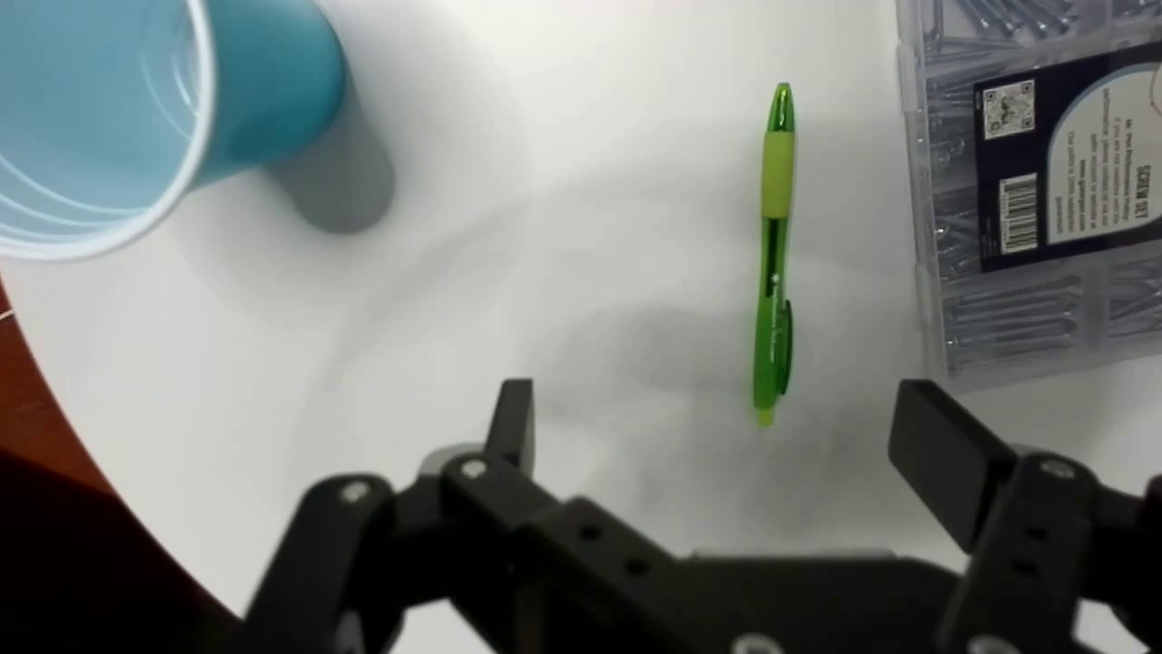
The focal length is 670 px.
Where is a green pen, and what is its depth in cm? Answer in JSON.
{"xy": [773, 245], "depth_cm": 25.2}
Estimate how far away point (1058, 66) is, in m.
0.23
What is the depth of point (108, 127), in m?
0.20
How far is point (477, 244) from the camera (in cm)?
26.4
